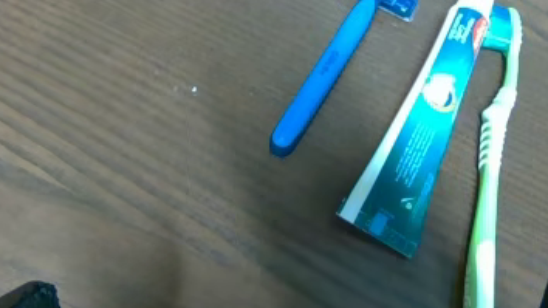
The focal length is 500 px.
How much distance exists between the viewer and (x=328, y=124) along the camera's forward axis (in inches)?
8.73

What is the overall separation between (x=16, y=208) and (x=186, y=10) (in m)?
0.117

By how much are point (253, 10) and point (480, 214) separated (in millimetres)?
142

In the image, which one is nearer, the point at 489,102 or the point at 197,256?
the point at 197,256

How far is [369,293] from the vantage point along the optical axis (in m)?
0.190

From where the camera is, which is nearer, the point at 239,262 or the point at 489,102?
the point at 239,262

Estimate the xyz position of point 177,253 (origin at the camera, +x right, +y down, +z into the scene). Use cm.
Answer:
(-3.5, 3.6, 18.8)

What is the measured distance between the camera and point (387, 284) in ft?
0.631

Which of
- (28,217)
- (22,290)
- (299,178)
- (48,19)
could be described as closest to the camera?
(22,290)

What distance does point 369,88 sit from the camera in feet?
0.766

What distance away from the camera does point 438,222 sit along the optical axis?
0.679 feet

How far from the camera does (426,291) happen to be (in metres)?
0.193

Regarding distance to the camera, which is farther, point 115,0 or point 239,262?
point 115,0

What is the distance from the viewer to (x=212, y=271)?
0.186m

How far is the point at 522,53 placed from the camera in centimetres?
25.8

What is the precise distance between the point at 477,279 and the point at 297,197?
0.075 metres

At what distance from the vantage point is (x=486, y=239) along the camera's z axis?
0.649 ft

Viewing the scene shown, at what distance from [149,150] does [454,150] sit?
133mm

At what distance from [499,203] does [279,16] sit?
0.134 m

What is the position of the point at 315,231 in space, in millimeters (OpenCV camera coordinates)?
(16, 30, 198)

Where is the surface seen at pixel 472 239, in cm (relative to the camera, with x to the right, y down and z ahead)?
(8.0, 3.4, 20.0)

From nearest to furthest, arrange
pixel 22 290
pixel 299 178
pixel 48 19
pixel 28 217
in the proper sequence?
pixel 22 290 < pixel 28 217 < pixel 299 178 < pixel 48 19

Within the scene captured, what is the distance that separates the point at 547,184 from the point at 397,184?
0.252 feet
